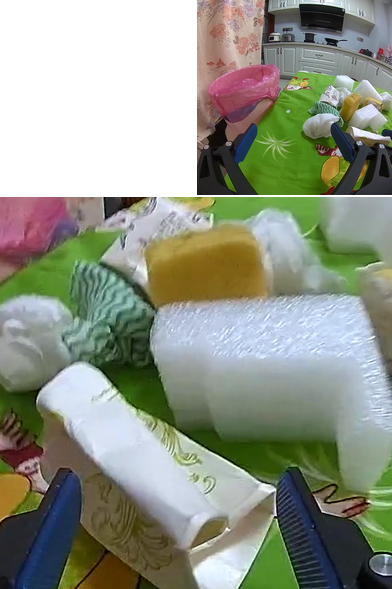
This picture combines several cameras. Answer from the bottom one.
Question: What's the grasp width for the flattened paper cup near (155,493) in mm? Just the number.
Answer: 45

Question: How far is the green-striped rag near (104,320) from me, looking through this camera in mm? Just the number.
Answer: 206

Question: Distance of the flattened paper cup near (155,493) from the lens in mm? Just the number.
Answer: 113

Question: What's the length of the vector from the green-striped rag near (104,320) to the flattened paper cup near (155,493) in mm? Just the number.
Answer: 112

